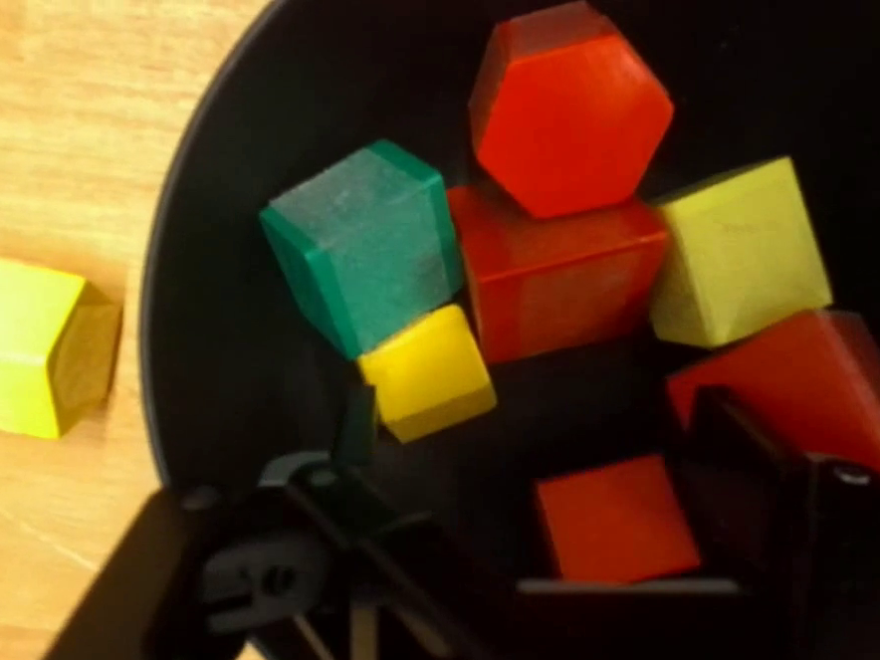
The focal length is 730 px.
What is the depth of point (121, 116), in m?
0.19
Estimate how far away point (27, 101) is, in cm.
18.7
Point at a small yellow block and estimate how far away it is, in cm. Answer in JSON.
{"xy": [430, 373], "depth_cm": 17.3}
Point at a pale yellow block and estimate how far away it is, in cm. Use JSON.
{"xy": [740, 254], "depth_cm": 15.4}
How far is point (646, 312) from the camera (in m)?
0.18
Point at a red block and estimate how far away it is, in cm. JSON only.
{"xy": [819, 388], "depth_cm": 14.7}
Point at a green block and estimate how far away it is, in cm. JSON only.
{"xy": [370, 248], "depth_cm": 15.0}
